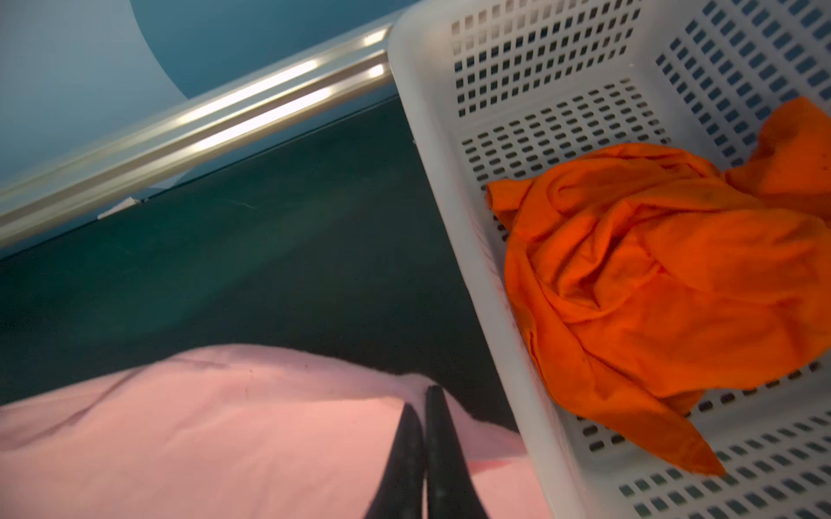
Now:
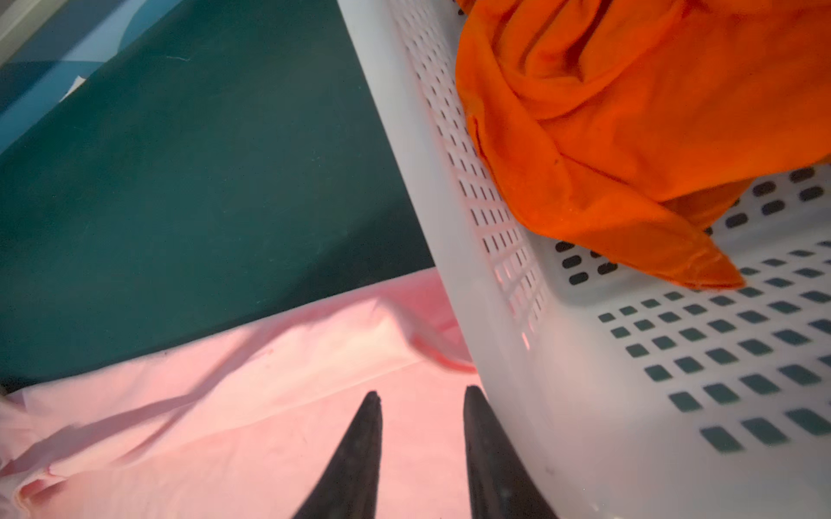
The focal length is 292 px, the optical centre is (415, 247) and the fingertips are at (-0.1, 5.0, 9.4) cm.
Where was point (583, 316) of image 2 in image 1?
[606, 485]
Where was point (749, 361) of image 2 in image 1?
out of view
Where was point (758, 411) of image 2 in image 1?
out of view
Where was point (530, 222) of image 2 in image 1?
[562, 401]
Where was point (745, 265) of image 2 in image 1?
[719, 449]
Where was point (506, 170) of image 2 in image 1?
[544, 360]
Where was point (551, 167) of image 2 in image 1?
[579, 363]
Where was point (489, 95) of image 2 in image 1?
[532, 305]
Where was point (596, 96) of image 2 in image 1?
[607, 315]
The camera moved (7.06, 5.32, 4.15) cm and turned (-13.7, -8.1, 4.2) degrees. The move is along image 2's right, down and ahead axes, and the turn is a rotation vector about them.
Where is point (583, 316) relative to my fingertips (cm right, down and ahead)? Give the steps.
Same point in image 1: (606, 485)
Lens distortion: small, but non-square pixels can throw off triangulation
Depth ≈ 15.2 cm
Right of the camera ≈ 8.7 cm
Down from the camera ≈ 3.4 cm
Offset = (right, down, depth) − fingertips = (8.7, 3.4, 15.2) − (-0.1, 5.0, 9.4) = (8.8, -1.6, 5.8) cm
Would the fingertips close on that exact spot? no
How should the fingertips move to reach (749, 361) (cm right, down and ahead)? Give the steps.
Same point in image 1: out of view, so can't triangulate
Depth ≈ 9.7 cm
Right of the camera ≈ 11.1 cm
Down from the camera ≈ 3.6 cm
Offset = (right, down, depth) − fingertips = (11.1, 3.6, 9.7) − (-0.1, 5.0, 9.4) = (11.2, -1.4, 0.3) cm
Would the fingertips close on that exact spot? no
